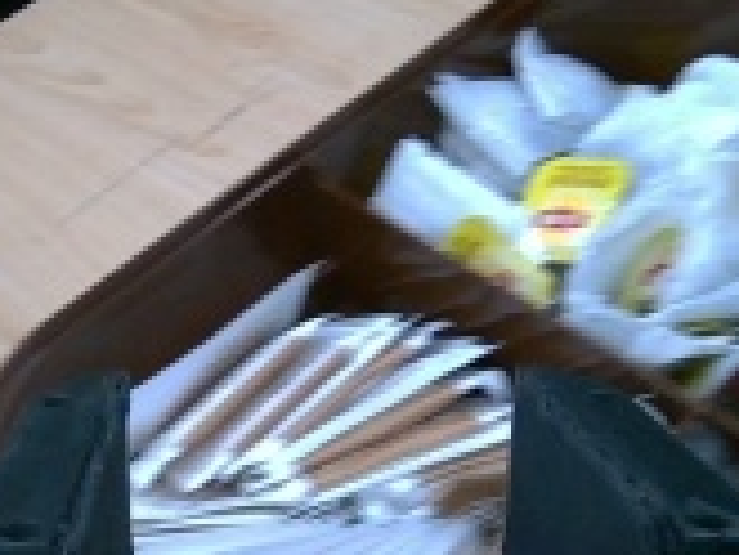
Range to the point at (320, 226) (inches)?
~11.0 inches

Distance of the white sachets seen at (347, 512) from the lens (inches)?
~7.9 inches

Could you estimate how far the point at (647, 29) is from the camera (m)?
~0.317 metres

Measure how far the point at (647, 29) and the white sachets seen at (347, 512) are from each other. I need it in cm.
~19.0 centimetres

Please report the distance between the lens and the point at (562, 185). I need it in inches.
~10.7 inches

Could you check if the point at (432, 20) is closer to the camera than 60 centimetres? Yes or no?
yes

